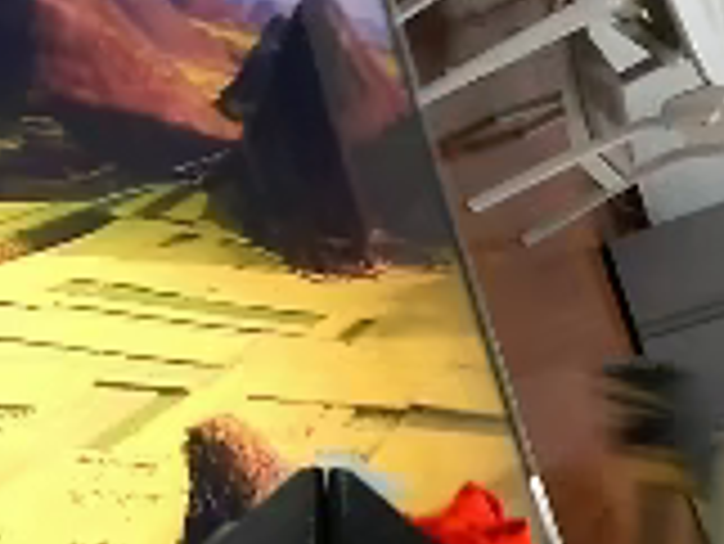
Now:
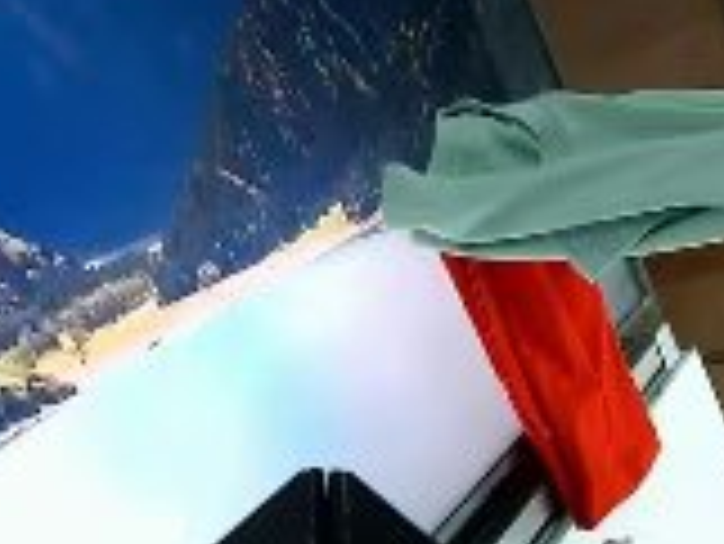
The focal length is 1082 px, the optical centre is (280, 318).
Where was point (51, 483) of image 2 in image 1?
out of view
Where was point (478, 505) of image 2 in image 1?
out of view
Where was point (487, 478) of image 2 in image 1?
out of view
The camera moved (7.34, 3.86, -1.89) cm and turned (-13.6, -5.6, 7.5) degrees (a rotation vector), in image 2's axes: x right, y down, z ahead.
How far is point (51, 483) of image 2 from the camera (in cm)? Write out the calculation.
Match in image 1: out of view, so can't triangulate
Depth by eye ≈ 54.7 cm
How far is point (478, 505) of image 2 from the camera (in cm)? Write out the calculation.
Match in image 1: out of view, so can't triangulate
Depth by eye ≈ 81.4 cm
